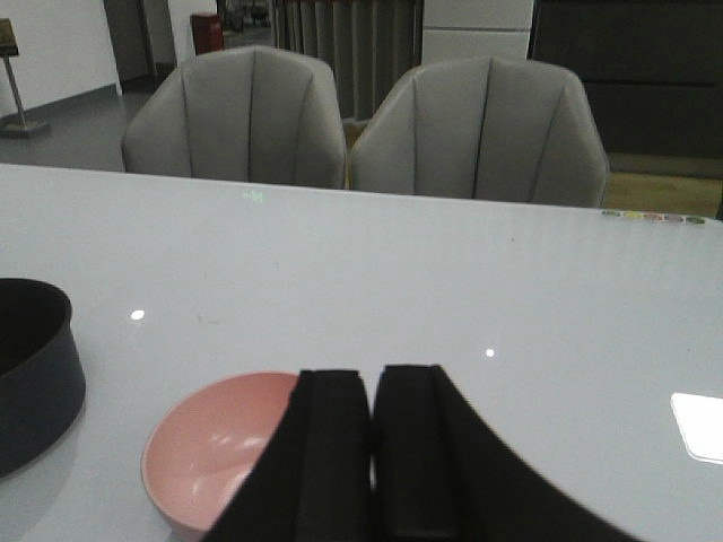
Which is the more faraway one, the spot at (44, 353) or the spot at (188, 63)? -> The spot at (188, 63).
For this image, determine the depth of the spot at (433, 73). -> 1.124 metres.
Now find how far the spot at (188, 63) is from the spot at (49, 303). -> 0.860 metres.
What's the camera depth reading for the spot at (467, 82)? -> 1.116 metres.
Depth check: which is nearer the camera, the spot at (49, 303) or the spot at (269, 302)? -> The spot at (49, 303).
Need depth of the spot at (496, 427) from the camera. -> 0.449 metres.
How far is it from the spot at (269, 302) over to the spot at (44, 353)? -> 0.253 metres.
